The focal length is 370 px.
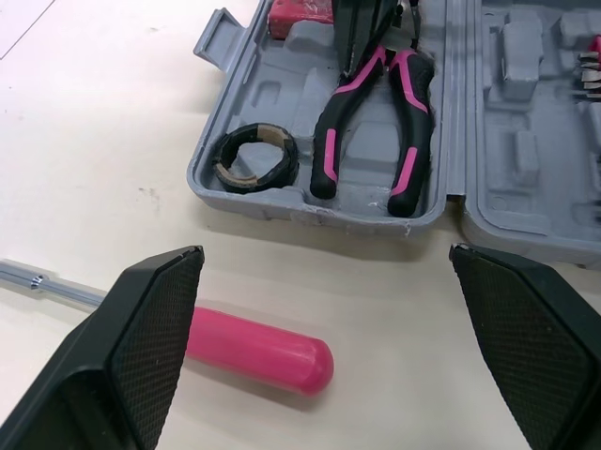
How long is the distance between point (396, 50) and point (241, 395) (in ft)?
0.654

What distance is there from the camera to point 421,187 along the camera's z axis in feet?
0.558

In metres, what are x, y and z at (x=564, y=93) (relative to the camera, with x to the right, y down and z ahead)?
(0.145, -0.074, 0.195)

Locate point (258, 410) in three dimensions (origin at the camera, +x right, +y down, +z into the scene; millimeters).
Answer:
(-16, 73, 148)

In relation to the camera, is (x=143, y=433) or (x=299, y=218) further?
(x=299, y=218)

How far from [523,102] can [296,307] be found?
16.2 cm

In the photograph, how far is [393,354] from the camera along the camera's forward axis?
0.151 meters

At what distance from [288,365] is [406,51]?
179 millimetres

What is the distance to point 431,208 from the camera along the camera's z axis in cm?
16.2

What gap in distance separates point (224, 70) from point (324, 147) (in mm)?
87

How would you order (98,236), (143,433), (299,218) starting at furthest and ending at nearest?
(98,236), (299,218), (143,433)

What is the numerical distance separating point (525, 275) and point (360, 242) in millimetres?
106

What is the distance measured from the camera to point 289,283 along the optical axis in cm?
17.3

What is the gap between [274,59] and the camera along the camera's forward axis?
9.19 inches

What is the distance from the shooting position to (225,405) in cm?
15.0

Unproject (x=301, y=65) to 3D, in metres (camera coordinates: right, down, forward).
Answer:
(0.003, -0.104, 0.231)

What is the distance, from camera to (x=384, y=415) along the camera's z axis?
0.140m

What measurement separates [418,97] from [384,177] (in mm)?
46

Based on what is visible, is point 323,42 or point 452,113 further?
point 323,42

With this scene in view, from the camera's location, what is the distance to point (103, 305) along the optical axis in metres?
0.065

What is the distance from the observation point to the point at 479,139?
176 millimetres

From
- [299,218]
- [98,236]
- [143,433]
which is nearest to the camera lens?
[143,433]

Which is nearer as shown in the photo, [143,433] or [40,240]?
[143,433]
